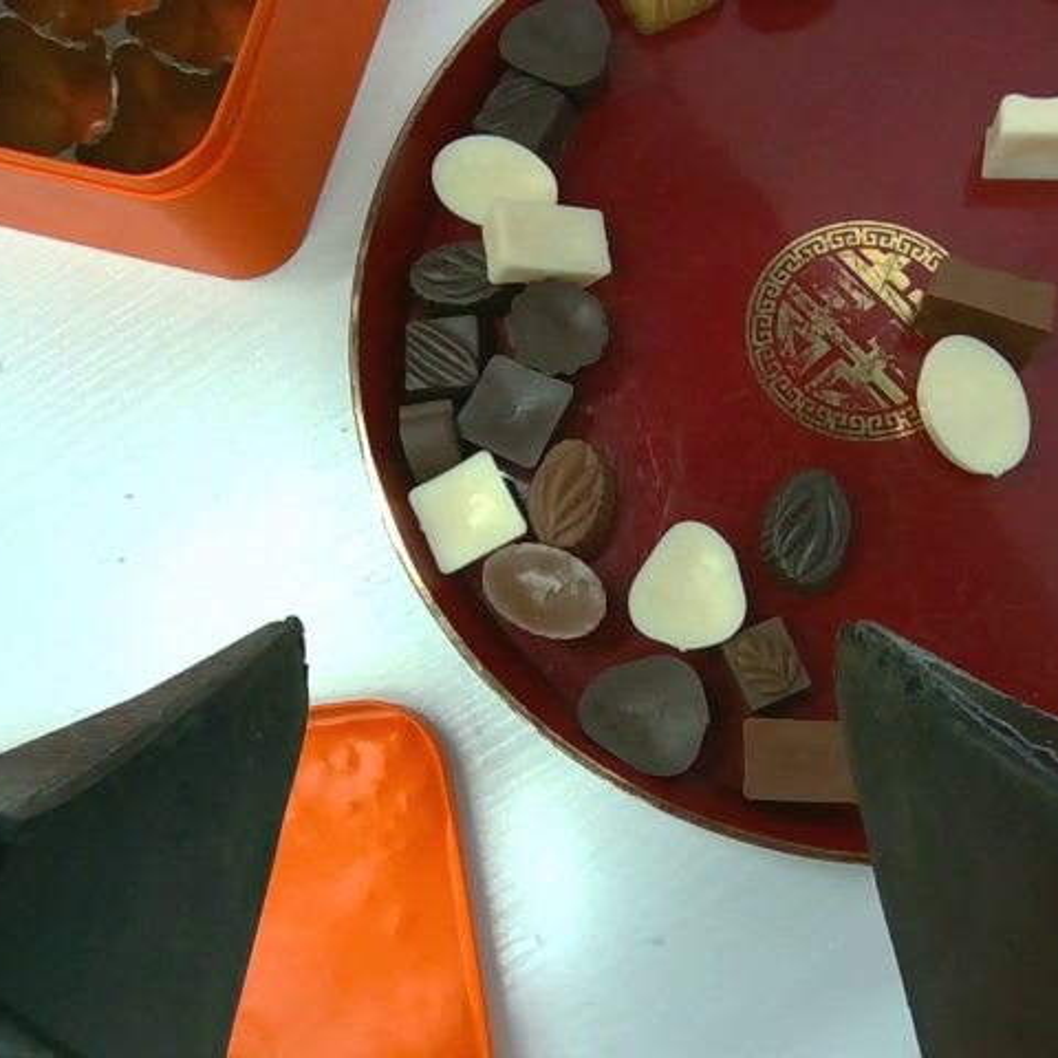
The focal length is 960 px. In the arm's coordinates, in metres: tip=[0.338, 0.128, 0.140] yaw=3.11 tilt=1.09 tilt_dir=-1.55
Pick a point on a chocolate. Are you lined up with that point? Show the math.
Chocolate: pixel (642, 715)
Where the gripper would land if it went straight down: (607, 675)
Offset right in the image ≈ 0.009 m
Offset up in the image ≈ -0.011 m
Image right, in the arm's axes = (cos(yaw), sin(yaw)) = (cos(3.11), sin(3.11)) = (-1.000, 0.032)
Image up, in the arm's axes = (-sin(yaw), cos(yaw)) = (-0.032, -1.000)
Move = offset right × image right + offset up × image up = 0.009 × (-1.000, 0.032) + (-0.011) × (-0.032, -1.000) = (-0.009, 0.011) m
Target = tip + move = (0.338, 0.128) + (-0.009, 0.011) = (0.329, 0.139) m
Length of the move = √((-0.009)² + 0.011²) = 0.014 m
Lined up (within 0.02 m)? 0.014 < 0.02, so yes
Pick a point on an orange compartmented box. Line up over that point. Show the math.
Orange compartmented box: pixel (208, 210)
Where the gripper would land if it went straight down: (607, 675)
Offset right in the image ≈ -0.115 m
Offset up in the image ≈ 0.133 m
Image right, in the arm's axes = (cos(yaw), sin(yaw)) = (cos(3.11), sin(3.11)) = (-1.000, 0.032)
Image up, in the arm's axes = (-sin(yaw), cos(yaw)) = (-0.032, -1.000)
Move = offset right × image right + offset up × image up = -0.115 × (-1.000, 0.032) + 0.133 × (-0.032, -1.000) = (0.111, -0.137) m
Target = tip + move = (0.338, 0.128) + (0.111, -0.137) = (0.449, -0.009) m
Length of the move = √(0.111² + (-0.137)²) = 0.176 m
Lined up already (within 0.02 m)? 0.176 ≥ 0.02, so no
